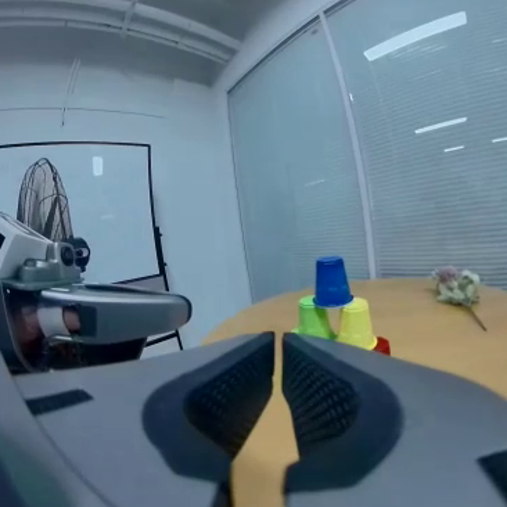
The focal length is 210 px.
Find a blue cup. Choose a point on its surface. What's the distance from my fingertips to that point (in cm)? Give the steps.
Where the fingertips would meet: pixel (268, 325), depth ≈ 10.7 cm
Blue cup: pixel (331, 283), depth ≈ 33.6 cm
Forward = object depth - fingertip depth = 33.6 - 10.7 = 22.9 cm
Right of the fingertips ≈ 9.0 cm
Down from the fingertips ≈ 4.1 cm
Total distance = sqrt(forward^2 + right^2 + down^2) = sqrt(22.9^2 + 9.0^2 + 4.1^2) = 24.9 cm
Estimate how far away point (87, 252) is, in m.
0.720
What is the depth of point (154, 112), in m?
1.557
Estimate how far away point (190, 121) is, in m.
1.753
